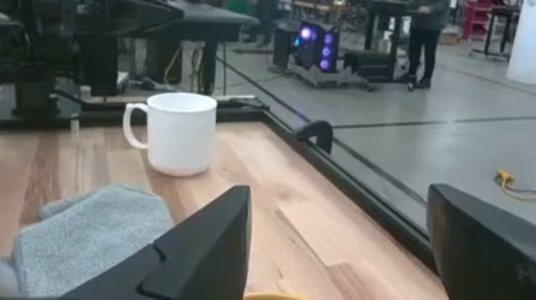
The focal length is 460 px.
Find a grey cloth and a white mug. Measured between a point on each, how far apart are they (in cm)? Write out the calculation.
Grey cloth: pixel (99, 226), depth ≈ 40.0 cm
White mug: pixel (179, 113), depth ≈ 53.8 cm
Offset across the image ≈ 10.8 cm
Depth offset = 53.8 - 40.0 = 13.8 cm
Straight-line distance = √(offset across the image² + depth offset²) = √(10.8² + 13.8²) = 17.5 cm
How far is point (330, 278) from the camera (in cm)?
40.8
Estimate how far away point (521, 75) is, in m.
5.562
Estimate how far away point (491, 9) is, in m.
6.034
